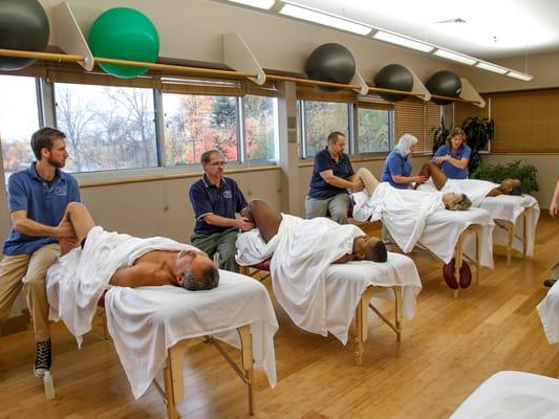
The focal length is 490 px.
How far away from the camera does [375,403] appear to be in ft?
7.99

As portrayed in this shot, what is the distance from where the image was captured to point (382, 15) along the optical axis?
16.5ft

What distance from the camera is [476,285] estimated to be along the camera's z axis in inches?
172

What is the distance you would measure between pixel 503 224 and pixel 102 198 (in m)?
3.82

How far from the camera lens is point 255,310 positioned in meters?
2.28

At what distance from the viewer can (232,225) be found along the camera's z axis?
3.52m

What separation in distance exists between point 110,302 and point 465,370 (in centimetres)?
195

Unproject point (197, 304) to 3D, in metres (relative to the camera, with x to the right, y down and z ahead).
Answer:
(-0.35, 0.40, 2.08)

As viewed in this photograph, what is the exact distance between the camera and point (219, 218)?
3464 mm

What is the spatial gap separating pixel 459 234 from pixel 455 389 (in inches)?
62.3

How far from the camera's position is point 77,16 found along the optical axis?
11.6ft

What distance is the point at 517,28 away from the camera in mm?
5960

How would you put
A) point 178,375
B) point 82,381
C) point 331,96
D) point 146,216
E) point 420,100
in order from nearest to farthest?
point 178,375 < point 82,381 < point 146,216 < point 331,96 < point 420,100

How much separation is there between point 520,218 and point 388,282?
3.00m

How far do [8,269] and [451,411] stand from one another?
2.46 m

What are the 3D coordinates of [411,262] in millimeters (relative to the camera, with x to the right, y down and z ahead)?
(823, 330, 3078)

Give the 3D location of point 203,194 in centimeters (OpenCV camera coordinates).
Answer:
(-54, -11, 350)

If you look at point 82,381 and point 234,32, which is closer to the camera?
point 82,381

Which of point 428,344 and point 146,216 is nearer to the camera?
point 428,344

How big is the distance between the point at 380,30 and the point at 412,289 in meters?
2.25

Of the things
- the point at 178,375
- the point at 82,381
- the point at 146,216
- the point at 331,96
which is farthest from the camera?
the point at 331,96

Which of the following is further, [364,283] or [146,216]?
[146,216]

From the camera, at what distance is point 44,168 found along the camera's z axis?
286cm
